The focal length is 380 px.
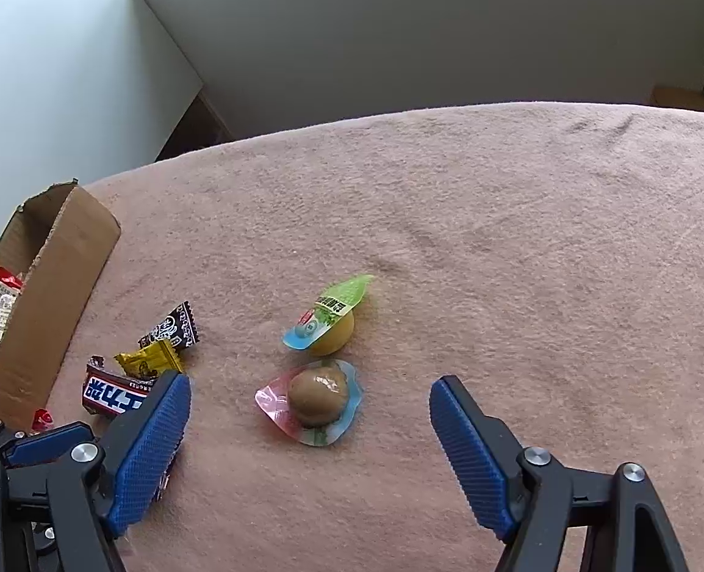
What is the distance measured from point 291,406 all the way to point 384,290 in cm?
7.1

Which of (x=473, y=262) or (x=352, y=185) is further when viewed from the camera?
(x=352, y=185)

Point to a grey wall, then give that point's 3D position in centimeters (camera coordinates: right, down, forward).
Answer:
(396,15), at (9.2, -46.3, 52.3)

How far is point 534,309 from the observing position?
156mm

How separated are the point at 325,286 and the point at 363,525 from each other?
0.391 ft

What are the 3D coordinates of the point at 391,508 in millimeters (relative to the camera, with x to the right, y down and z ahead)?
(18, 90, 133)

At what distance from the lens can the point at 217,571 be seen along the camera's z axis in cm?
13.1

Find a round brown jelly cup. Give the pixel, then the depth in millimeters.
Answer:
[316,395], 151 millimeters

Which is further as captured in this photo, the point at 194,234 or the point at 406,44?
the point at 406,44

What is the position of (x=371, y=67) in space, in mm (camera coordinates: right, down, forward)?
(47, -414, 630)

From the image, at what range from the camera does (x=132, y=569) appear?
13.6 centimetres

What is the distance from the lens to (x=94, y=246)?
255mm

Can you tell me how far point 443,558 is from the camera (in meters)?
0.116

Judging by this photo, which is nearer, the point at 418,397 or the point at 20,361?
the point at 418,397

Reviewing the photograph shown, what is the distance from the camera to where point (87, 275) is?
252 millimetres

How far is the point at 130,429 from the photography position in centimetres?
7.4

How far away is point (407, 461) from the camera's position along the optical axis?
0.142 metres

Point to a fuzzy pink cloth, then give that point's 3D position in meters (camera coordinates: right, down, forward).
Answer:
(517, 258), at (0.081, -0.013, 0.170)

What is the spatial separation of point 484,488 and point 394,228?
14.7 cm
